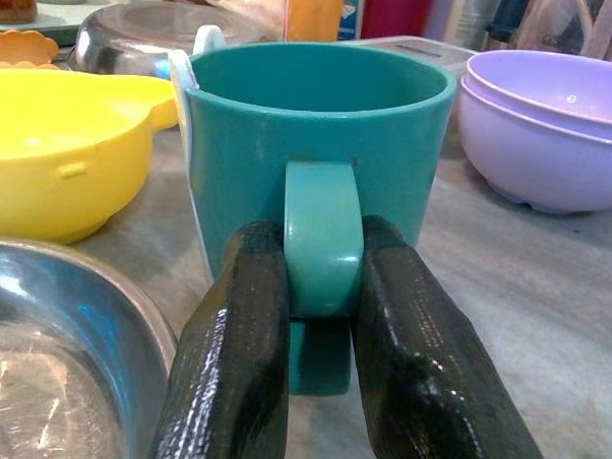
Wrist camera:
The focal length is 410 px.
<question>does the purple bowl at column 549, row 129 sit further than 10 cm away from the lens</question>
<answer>Yes.</answer>
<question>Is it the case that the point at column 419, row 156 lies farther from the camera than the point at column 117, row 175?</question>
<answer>No.</answer>
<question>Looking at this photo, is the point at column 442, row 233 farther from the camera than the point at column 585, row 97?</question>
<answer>No.</answer>
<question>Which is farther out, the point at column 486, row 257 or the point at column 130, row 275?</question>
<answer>Looks like the point at column 486, row 257.</answer>
